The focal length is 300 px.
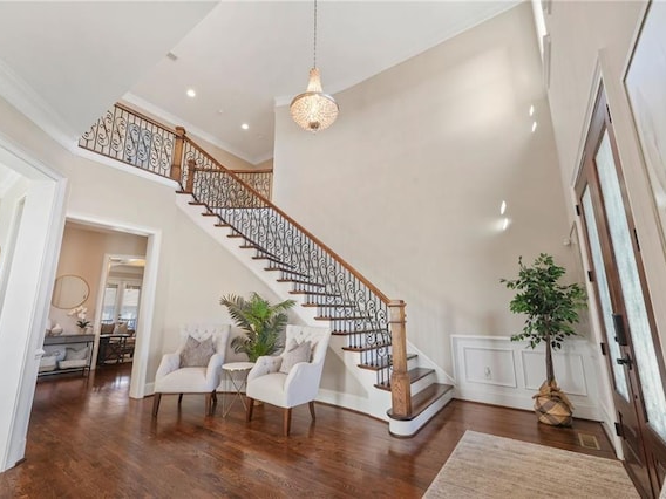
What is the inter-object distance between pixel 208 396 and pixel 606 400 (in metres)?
3.95

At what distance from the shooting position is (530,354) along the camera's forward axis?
384 cm

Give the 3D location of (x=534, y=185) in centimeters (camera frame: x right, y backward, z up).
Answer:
(268, -414, 86)

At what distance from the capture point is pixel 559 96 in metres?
3.19

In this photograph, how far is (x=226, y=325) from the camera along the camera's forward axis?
417 centimetres

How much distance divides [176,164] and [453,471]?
5444 millimetres

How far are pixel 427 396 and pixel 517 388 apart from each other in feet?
3.87

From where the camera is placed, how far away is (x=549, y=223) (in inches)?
156

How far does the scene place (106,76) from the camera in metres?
2.12

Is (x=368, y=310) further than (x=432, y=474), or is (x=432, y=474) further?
(x=368, y=310)

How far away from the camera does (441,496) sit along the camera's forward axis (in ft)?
6.56

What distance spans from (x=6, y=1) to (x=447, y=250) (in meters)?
4.79

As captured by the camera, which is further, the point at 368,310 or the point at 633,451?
the point at 368,310

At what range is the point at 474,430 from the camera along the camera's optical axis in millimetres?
3081

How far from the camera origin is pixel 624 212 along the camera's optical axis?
1710mm

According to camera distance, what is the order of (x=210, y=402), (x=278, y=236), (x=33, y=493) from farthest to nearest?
(x=278, y=236) → (x=210, y=402) → (x=33, y=493)

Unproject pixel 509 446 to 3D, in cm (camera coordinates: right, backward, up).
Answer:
(154, -271, -173)

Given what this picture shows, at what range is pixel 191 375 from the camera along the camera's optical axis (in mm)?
3449

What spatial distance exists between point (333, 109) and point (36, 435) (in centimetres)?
486

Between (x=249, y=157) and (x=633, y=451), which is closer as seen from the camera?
(x=633, y=451)

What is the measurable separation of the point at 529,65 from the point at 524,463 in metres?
4.95

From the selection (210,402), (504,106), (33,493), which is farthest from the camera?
(504,106)

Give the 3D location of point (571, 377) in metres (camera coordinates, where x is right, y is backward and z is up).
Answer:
(2.74, -3.58, -1.48)
